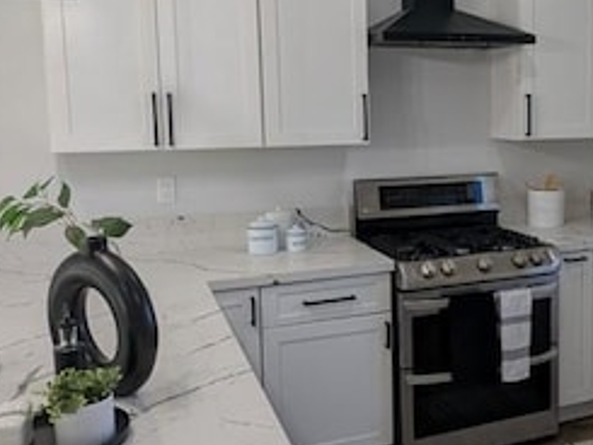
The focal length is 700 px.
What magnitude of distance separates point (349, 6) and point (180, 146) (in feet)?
3.14

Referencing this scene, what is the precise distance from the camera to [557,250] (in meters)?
3.16

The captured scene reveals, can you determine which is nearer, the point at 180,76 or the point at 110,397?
the point at 110,397

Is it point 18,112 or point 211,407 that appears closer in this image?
point 211,407

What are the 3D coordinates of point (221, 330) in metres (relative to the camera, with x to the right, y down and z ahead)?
(-0.19, 0.31, 2.19)

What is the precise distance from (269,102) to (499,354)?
151 centimetres

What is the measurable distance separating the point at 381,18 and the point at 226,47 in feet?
2.88

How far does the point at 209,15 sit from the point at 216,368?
1.76 metres

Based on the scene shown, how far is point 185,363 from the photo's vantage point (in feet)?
6.28

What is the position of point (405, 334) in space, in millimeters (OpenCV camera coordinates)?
(470, 477, 3011)

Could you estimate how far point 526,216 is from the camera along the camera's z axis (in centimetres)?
379

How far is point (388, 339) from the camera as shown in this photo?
3.08 meters

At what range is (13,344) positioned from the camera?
2210 mm

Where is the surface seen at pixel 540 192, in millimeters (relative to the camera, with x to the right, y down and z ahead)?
(1298, -158, 3592)

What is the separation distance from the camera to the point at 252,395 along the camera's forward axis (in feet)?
5.46

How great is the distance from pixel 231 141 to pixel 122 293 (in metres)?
1.63

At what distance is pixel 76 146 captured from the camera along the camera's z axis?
311cm

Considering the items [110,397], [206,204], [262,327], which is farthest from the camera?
[206,204]

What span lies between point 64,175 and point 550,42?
7.68 ft

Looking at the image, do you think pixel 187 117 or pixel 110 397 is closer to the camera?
pixel 110 397

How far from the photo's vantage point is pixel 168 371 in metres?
1.87

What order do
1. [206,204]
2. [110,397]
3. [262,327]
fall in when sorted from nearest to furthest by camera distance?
[110,397] → [262,327] → [206,204]

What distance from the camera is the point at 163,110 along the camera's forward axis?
3.12 m
